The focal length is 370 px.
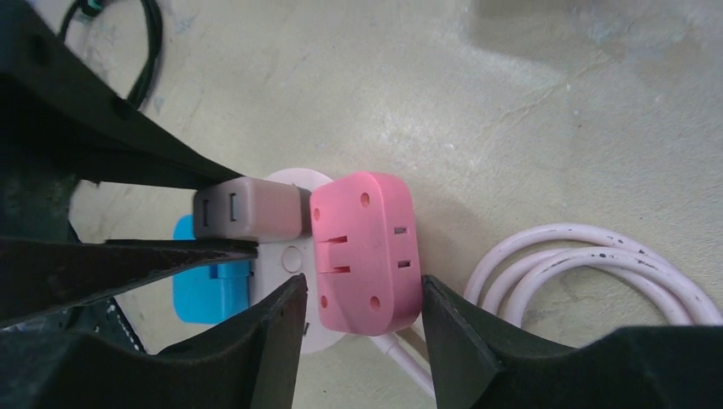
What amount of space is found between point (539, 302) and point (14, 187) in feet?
0.647

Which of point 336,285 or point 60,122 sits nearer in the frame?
point 60,122

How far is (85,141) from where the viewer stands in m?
0.119

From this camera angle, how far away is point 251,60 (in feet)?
0.871

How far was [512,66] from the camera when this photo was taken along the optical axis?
6.87 inches

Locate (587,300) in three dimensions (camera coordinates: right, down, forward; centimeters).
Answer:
(9.3, 3.8, 15.5)

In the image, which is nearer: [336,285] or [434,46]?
[336,285]

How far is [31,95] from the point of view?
0.298 feet

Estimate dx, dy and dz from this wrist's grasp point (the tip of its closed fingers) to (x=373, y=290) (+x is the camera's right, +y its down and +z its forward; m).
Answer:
(0.004, 0.005, -0.006)

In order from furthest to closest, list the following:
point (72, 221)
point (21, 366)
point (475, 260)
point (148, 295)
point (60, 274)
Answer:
point (72, 221) → point (148, 295) → point (475, 260) → point (60, 274) → point (21, 366)

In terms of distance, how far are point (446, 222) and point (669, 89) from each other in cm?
10.6

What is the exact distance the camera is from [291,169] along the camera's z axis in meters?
0.213

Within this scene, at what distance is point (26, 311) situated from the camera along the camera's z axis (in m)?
0.087

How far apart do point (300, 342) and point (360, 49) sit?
169mm

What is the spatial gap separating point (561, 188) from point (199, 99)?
0.269m

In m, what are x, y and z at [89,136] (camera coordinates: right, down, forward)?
(-0.088, -0.023, 0.115)

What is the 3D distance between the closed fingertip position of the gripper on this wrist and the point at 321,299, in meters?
0.030

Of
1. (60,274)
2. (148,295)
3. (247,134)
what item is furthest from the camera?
(148,295)

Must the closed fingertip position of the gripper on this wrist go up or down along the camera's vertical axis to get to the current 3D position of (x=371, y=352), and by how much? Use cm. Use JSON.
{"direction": "down", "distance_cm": 5.3}

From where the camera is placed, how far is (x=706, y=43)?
0.139 meters

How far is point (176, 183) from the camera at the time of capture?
0.167m

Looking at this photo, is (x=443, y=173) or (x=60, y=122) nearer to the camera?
(x=60, y=122)

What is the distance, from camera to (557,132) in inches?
6.45

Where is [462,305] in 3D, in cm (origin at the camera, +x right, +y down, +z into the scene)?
(2.6, 2.6, 10.2)

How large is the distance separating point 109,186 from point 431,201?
1.086ft

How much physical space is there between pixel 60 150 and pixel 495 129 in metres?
0.176

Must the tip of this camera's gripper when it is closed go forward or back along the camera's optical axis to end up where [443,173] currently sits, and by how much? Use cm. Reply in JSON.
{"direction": "forward", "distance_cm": 4.1}
